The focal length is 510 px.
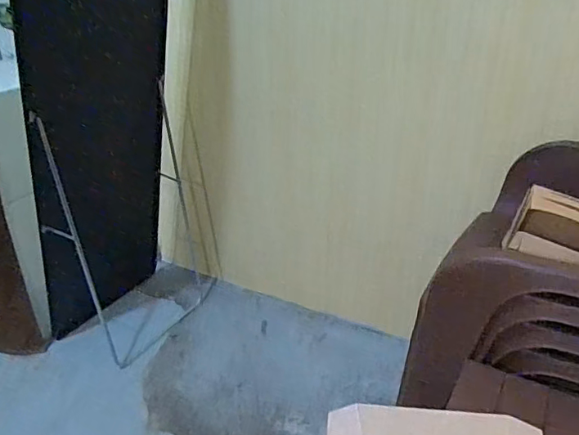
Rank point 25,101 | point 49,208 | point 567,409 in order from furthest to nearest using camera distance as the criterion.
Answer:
point 49,208 → point 25,101 → point 567,409

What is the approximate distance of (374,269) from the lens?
1562mm

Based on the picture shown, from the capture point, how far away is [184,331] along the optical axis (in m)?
1.681

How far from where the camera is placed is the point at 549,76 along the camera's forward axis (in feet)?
3.769

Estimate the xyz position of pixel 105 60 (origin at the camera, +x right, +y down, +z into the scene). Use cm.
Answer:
(-49.6, -42.6, 138.9)

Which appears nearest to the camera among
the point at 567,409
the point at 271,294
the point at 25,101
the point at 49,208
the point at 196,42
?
the point at 567,409

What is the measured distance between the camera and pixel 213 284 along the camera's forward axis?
6.092 feet

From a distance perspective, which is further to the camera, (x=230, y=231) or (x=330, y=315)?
(x=230, y=231)

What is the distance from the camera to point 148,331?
166.7cm

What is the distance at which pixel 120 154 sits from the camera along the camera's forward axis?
5.255ft

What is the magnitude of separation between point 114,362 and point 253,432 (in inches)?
19.10

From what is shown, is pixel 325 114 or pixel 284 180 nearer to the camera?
pixel 325 114

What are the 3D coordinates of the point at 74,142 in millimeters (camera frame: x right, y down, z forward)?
(-603, -209, 1436)

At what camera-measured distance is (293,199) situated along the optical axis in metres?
1.691

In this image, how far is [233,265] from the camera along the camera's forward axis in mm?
1851

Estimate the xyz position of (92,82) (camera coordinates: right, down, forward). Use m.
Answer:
(-0.542, -0.369, 1.408)

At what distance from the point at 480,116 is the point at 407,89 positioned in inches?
7.72

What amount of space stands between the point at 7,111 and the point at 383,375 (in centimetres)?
120.6

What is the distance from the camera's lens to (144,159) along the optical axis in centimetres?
164.9

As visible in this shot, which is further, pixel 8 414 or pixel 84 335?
pixel 84 335

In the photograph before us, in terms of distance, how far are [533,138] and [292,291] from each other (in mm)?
886

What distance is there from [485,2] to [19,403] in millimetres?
1613

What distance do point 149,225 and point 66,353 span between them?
1.640 ft
